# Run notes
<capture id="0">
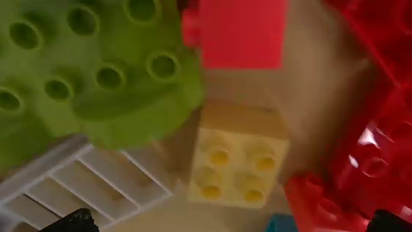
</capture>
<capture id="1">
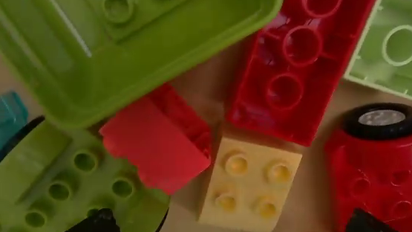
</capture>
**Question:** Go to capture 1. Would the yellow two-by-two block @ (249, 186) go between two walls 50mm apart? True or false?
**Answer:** True.

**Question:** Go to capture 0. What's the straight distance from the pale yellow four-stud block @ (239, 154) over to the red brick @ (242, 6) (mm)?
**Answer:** 53mm.

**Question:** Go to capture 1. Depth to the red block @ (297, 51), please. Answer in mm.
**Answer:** 98mm.

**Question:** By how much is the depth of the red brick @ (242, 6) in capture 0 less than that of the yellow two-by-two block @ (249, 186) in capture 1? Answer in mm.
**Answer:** 51mm.

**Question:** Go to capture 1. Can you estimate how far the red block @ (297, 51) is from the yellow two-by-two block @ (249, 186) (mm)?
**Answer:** 56mm.

